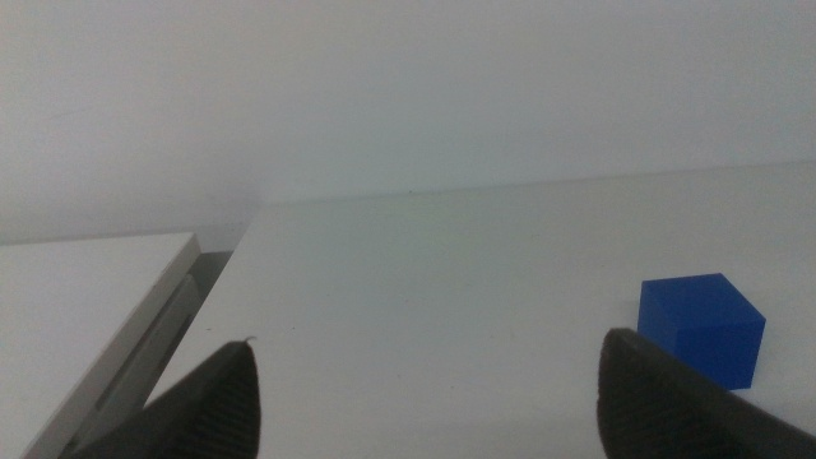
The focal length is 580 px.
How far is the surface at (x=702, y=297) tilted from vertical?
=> 88 deg
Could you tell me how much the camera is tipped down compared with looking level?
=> 28 deg
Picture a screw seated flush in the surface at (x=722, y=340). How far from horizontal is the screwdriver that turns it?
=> 2 deg
